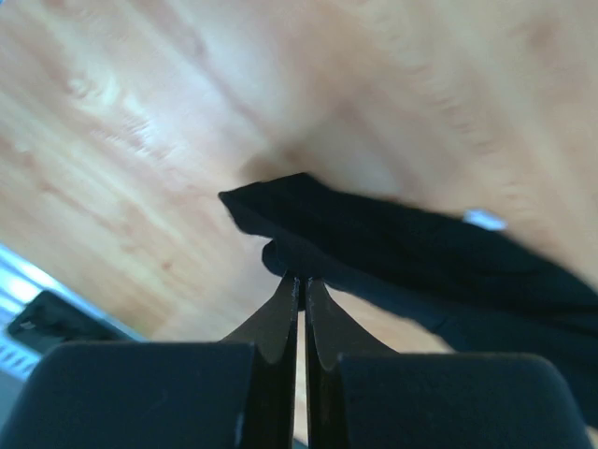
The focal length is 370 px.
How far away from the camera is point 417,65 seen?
11.53 inches

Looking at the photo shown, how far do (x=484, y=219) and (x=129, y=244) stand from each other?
1.121 feet

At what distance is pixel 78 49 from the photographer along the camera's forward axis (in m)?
0.271

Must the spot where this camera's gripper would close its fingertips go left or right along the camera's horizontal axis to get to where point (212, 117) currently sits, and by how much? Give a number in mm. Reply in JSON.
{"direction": "left", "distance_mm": 75}

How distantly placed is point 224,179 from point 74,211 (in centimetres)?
13.9

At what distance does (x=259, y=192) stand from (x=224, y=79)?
95 millimetres

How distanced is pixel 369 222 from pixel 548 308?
240 mm

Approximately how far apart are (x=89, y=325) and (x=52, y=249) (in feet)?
0.289

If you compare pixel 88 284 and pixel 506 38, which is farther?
pixel 88 284

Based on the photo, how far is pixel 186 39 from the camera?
274mm

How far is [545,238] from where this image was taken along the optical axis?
370 mm

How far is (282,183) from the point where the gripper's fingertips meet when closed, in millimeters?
184

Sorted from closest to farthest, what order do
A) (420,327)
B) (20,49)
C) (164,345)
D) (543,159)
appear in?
(164,345) < (20,49) < (543,159) < (420,327)

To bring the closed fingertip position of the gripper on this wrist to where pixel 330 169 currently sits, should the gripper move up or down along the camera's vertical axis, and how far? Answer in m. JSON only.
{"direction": "up", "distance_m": 0.071}

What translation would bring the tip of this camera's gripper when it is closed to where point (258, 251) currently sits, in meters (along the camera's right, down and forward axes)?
(-0.044, 0.003, 0.204)

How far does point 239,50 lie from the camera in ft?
0.917

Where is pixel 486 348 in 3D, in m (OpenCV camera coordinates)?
(0.205, 0.137, 0.409)

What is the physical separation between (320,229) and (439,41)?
18.2 centimetres

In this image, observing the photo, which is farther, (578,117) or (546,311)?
(546,311)

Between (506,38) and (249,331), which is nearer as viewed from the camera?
(249,331)

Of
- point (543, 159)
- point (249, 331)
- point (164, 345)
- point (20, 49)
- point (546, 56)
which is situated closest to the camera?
point (164, 345)

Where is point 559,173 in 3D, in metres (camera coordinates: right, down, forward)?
(0.240, -0.051, 0.341)

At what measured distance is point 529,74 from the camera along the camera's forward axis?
302 mm

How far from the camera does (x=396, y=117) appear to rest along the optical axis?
0.309 m

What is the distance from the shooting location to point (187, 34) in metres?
0.272

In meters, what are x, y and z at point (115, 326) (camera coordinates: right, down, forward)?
(-0.198, 0.104, 0.377)

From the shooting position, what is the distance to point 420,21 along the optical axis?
280mm
